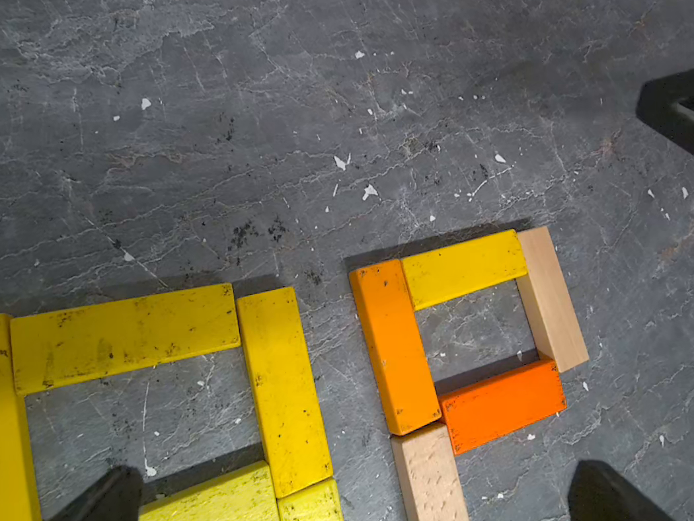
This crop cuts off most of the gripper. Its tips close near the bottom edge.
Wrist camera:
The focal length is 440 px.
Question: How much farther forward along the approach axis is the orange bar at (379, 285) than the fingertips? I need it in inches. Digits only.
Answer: 6.0

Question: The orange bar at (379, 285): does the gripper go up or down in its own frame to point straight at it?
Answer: down

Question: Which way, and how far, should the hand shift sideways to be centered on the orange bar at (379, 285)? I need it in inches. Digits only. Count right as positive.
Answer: 0.5

